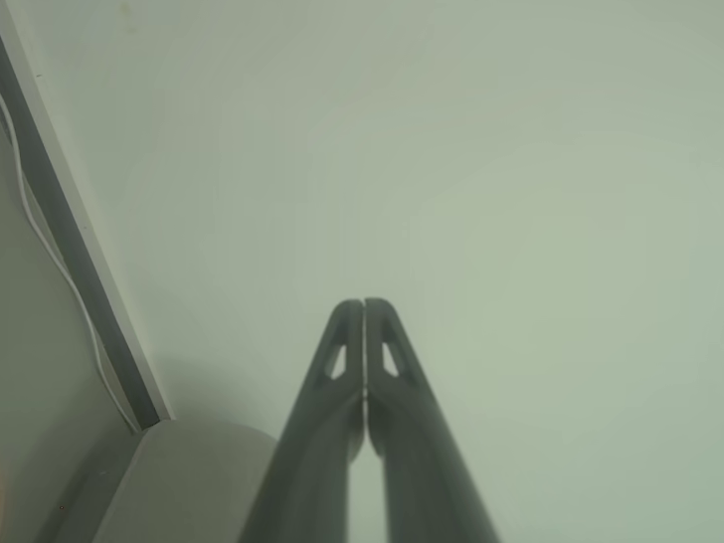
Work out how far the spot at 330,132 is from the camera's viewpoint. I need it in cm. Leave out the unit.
63.1
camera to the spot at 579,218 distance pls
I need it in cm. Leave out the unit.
67.1
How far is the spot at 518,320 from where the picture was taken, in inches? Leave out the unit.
30.0
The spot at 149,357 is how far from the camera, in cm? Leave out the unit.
86.7
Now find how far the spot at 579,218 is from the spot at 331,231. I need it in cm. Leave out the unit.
34.9
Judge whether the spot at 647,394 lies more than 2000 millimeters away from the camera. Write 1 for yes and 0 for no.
0
